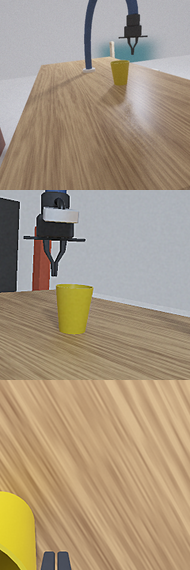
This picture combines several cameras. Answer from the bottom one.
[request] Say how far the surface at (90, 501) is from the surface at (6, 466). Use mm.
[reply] 82 mm.
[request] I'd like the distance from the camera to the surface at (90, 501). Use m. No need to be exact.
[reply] 0.26 m.
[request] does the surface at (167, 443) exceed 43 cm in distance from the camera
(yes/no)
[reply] No.
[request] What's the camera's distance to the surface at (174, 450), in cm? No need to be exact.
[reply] 25 cm.
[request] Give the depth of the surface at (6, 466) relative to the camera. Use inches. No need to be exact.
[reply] 9 in.
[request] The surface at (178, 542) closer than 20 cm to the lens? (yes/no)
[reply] No.
